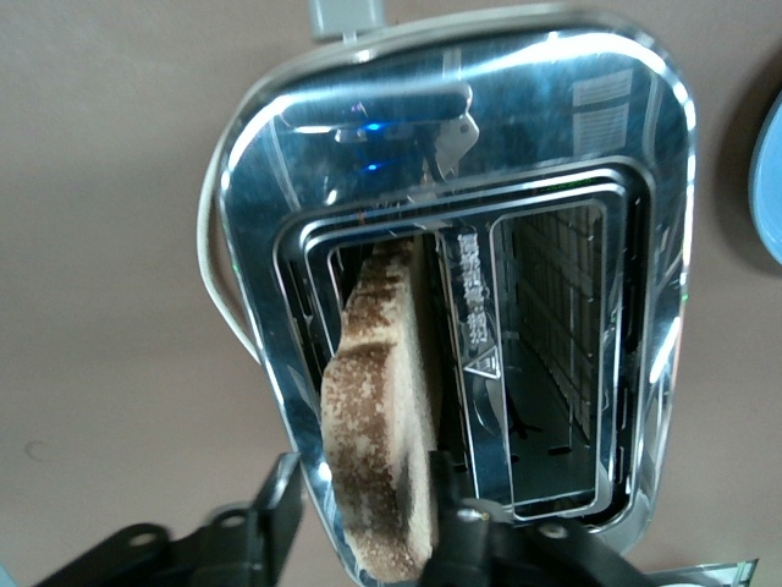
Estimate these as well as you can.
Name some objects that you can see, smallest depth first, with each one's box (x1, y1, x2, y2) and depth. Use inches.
bread slice: [321, 240, 439, 582]; 5.1 in
silver metal toaster: [205, 7, 695, 586]; 5.4 in

